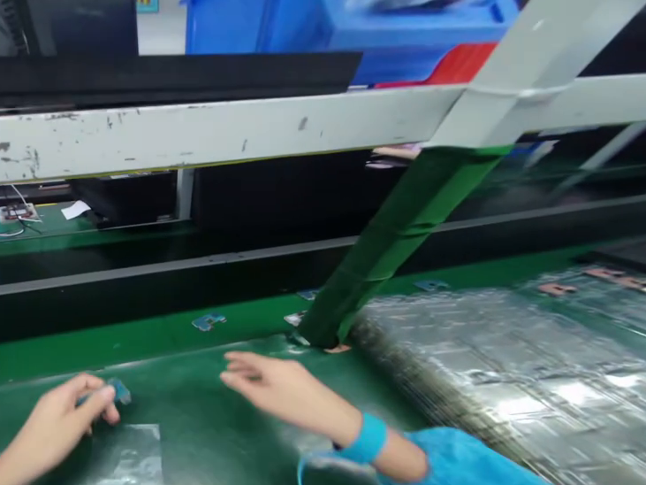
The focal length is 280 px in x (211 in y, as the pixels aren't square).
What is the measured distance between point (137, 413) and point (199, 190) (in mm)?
826

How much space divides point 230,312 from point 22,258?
101.6 centimetres

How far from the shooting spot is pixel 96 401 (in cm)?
21.7

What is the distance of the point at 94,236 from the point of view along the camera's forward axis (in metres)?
0.760

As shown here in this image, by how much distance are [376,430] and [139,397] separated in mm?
292

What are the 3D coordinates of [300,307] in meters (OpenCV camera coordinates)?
(-0.029, 0.177, 0.669)

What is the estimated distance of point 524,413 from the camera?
49.4 centimetres

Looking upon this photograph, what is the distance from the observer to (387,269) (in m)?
0.458

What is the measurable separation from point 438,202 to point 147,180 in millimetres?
760

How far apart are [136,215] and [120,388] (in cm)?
76.1

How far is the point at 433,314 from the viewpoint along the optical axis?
653mm

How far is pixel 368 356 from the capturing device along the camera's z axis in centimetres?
58.8

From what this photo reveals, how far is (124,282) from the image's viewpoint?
839 mm

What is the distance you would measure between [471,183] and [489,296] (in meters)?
0.459

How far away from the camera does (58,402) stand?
181 millimetres

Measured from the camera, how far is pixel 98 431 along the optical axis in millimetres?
262

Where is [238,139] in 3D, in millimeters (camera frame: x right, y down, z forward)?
(-58, -110, 246)

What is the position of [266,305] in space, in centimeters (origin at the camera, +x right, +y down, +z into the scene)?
(-9.2, 17.3, 64.6)
